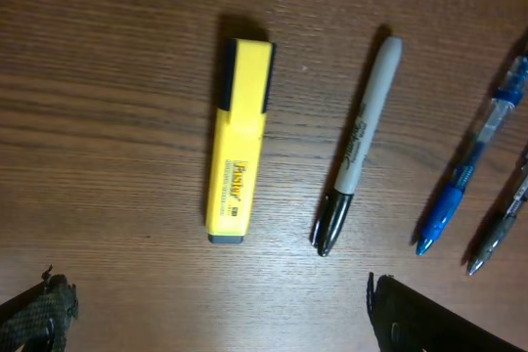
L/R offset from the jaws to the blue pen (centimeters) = right 16.3
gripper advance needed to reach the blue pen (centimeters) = 11.1
